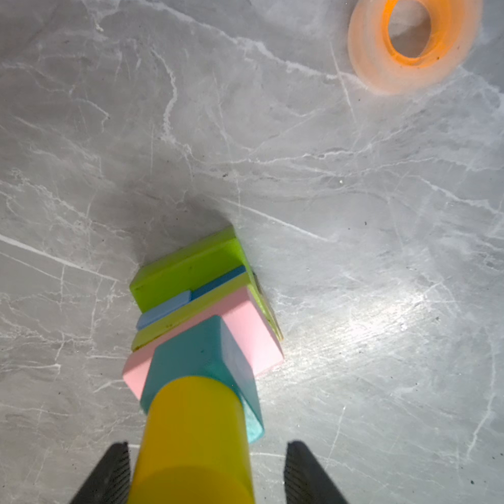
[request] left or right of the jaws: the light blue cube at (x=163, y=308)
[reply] Left.
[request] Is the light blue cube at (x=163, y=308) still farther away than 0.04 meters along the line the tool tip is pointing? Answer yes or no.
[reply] Yes.
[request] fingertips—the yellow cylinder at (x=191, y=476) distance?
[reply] 2.2 centimeters.
